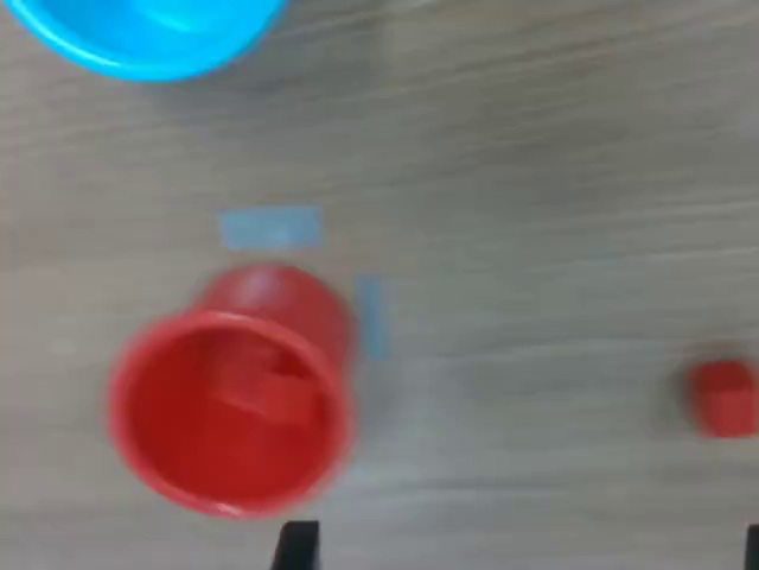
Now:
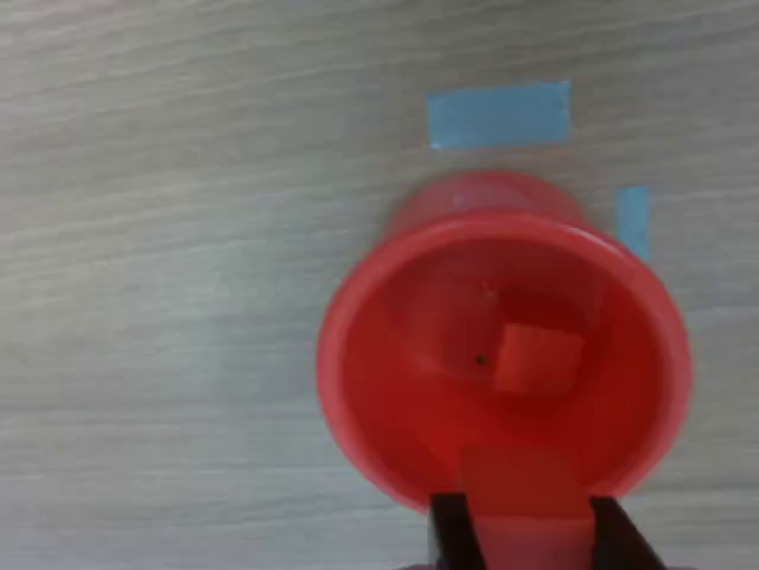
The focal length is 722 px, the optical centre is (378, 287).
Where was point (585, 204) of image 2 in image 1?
[339, 289]
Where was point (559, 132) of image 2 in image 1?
[315, 240]
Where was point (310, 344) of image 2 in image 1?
hidden
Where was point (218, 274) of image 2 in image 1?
[76, 335]
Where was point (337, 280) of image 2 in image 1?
hidden
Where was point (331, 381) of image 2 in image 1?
[127, 421]
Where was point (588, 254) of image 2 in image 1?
[283, 340]
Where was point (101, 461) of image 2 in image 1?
out of view
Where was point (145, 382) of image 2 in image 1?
[24, 416]
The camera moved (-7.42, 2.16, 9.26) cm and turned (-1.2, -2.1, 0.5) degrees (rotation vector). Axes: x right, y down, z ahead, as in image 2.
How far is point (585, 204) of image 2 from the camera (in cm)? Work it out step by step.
In image 1: (339, 289)
Lens distortion: small
Corrected for the turn = (339, 289) rotated by (1.2, 2.1, -0.5) degrees = (365, 274)
Parallax in x = 365 - 585 = -220 px
Pixels from centre = 365 - 378 = -13 px
Depth = (focal length * move right - pixels from centre * move ahead) / parallax = (722 * (-7.42) - (-13) * 9.26) / (-220) = (-5357.24 - (-120.38)) / (-220) = -5236.86 / (-220) = 23.8 cm
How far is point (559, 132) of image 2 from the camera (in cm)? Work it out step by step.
In image 1: (315, 240)
Lens distortion: small
Corrected for the turn = (315, 240) rotated by (1.2, 2.1, -0.5) degrees = (341, 225)
Parallax in x = 341 - 559 = -218 px
Pixels from centre = 341 - 378 = -37 px
Depth = (focal length * move right - pixels from centre * move ahead) / parallax = (722 * (-7.42) - (-37) * 9.26) / (-218) = (-5357.24 - (-342.62)) / (-218) = -5014.62 / (-218) = 23.0 cm
